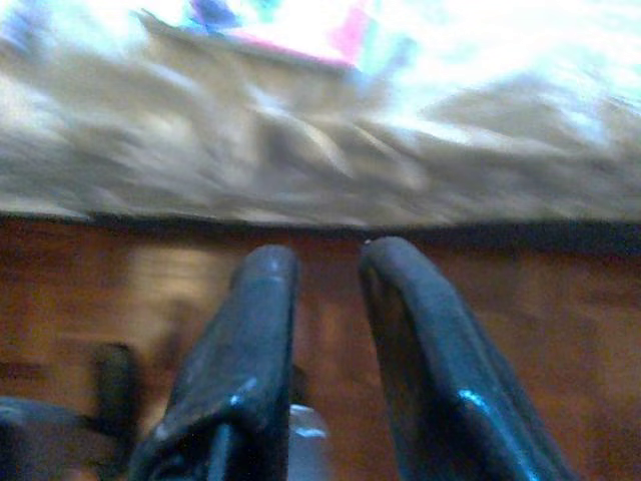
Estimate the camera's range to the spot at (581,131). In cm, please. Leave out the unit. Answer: 34
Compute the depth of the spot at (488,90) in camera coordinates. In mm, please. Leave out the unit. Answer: 311
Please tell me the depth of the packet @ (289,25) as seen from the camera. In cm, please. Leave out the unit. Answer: 28
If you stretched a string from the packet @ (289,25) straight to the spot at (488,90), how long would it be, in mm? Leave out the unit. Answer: 160
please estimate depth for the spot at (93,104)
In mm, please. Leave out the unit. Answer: 302
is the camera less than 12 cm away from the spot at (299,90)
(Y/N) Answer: N
